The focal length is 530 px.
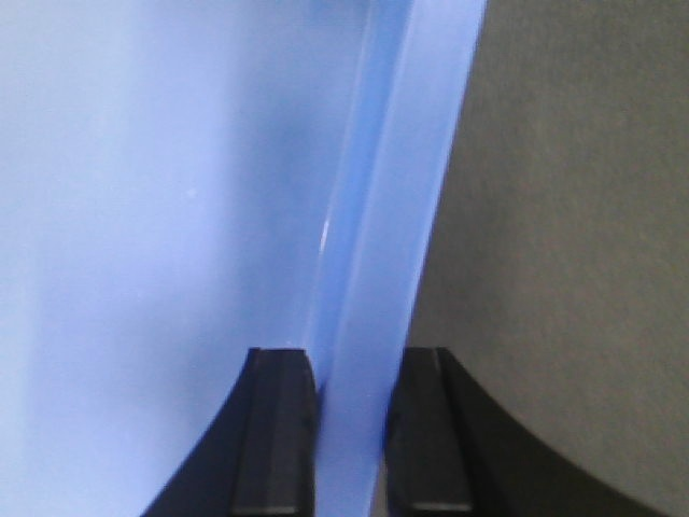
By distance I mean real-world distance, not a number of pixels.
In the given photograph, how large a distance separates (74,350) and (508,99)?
22.3 centimetres

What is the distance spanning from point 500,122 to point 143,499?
0.225 metres

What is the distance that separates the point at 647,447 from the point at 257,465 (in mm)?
245

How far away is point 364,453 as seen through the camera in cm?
10.6

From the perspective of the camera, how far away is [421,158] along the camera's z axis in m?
0.108

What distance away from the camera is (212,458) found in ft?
0.253

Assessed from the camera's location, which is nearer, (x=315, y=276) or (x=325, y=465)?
(x=325, y=465)

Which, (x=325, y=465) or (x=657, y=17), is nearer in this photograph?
(x=325, y=465)

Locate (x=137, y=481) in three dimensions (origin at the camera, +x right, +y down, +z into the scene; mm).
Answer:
(-70, 81, 181)

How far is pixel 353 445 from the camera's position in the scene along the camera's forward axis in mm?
106

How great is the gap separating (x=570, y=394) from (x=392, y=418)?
0.194m

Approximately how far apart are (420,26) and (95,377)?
15.0 centimetres

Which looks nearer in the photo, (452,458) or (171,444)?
(452,458)

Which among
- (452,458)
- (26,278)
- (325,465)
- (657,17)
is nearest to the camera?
(452,458)

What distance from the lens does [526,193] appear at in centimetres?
26.6

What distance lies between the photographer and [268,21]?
0.559 feet

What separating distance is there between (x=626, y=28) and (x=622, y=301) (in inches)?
5.38

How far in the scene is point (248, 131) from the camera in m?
0.174

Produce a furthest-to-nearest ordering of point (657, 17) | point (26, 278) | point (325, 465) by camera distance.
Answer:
point (657, 17) → point (26, 278) → point (325, 465)

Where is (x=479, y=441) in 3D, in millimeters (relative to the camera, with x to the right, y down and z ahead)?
(20, 29, 78)

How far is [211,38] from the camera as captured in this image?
16.9 cm

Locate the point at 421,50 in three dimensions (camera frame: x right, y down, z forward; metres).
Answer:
(0.015, -0.038, 0.106)

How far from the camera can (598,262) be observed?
0.858 feet
